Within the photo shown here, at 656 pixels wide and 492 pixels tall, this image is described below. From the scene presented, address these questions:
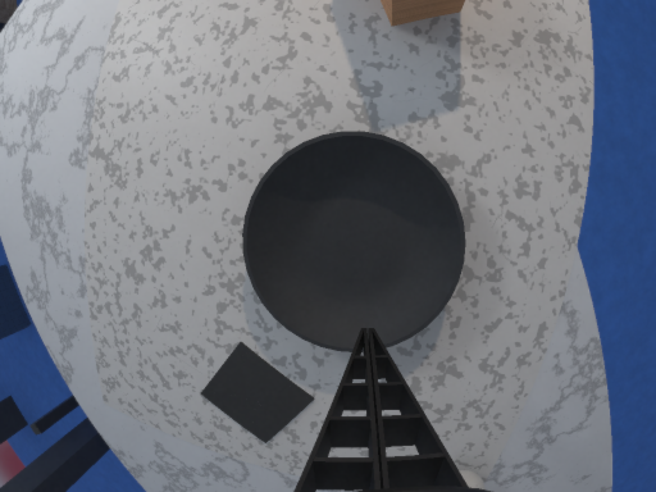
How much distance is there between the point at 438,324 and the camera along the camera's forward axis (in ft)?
0.78

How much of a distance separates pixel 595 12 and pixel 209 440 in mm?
1709

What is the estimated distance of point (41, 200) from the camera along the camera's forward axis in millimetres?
287

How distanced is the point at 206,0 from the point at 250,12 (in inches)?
1.86

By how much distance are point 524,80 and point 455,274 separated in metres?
0.15

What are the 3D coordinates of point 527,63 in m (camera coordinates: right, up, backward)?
(0.146, 0.134, -0.195)

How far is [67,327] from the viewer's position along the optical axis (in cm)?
30.9

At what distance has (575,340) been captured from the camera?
0.730 ft

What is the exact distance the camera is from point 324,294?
242 millimetres

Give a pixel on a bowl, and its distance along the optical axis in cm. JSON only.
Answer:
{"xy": [354, 240], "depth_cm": 23.4}

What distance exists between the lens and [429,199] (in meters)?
0.21

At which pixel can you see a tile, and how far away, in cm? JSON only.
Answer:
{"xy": [255, 393], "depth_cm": 27.2}

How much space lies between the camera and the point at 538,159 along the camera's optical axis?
206 mm

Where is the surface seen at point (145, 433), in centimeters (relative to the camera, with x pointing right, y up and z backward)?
(-21.4, -22.0, -31.6)

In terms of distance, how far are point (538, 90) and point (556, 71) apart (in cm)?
2.6

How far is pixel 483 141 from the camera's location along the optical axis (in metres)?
0.21

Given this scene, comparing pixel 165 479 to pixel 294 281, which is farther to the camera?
pixel 165 479

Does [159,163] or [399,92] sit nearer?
[399,92]
